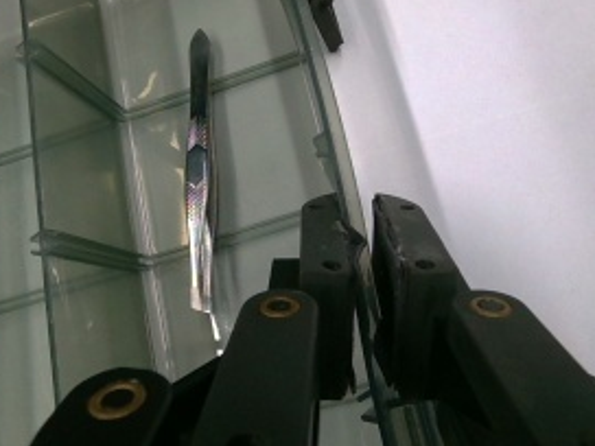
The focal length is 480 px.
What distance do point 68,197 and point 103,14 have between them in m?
0.09

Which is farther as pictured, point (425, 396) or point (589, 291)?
point (589, 291)

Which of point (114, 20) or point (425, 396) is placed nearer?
point (425, 396)

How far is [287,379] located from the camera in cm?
5.7

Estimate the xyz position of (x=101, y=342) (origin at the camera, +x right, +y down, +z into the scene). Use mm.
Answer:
(-42, 26, 103)

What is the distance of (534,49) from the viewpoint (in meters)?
0.12

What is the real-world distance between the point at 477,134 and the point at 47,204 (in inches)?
4.07

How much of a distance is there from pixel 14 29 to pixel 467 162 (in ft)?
0.55

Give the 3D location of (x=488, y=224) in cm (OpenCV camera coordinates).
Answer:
(4.9, 0.0, 11.8)

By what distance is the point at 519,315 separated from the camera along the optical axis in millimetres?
68

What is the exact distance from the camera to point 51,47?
4.65 inches

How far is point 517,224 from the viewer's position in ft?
0.38

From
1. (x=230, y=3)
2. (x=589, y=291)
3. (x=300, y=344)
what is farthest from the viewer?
(x=230, y=3)

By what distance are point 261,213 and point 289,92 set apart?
3.7 cm

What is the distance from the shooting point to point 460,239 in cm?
11.9

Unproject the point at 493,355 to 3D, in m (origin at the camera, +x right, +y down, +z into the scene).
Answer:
(0.026, 0.017, 0.060)

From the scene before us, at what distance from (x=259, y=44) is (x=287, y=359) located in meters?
0.11

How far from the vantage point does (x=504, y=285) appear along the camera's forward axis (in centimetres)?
11.3

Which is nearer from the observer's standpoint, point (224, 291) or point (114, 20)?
point (224, 291)

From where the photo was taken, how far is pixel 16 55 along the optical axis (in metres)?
0.17

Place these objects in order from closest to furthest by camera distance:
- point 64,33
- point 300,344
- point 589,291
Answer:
point 300,344 < point 589,291 < point 64,33

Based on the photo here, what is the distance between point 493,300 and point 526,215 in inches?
2.09

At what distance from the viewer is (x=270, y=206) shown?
135 millimetres
